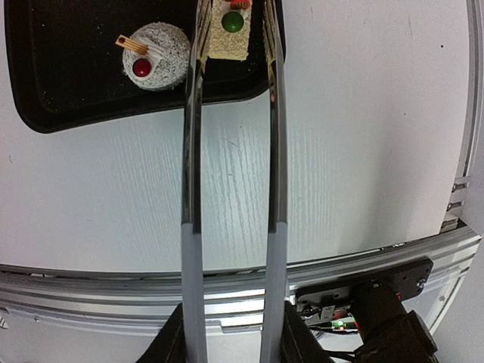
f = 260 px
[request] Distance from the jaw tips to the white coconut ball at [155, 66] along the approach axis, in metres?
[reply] 0.123 metres
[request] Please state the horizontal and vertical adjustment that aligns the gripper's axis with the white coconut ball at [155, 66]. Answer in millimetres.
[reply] 55 millimetres left and 87 millimetres up
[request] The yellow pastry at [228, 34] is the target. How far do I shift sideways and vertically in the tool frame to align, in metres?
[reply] 0.003 metres left and 0.108 metres up
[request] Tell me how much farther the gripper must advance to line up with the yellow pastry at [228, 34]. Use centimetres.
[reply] 12.2 centimetres
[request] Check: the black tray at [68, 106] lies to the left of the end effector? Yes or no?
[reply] yes
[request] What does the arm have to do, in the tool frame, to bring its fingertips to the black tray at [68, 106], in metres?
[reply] 0.154 metres left, 0.062 metres up and 0.152 metres forward
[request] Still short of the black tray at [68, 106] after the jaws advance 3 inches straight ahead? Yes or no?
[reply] yes
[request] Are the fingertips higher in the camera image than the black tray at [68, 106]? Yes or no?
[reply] no
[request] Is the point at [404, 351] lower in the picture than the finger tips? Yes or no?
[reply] yes
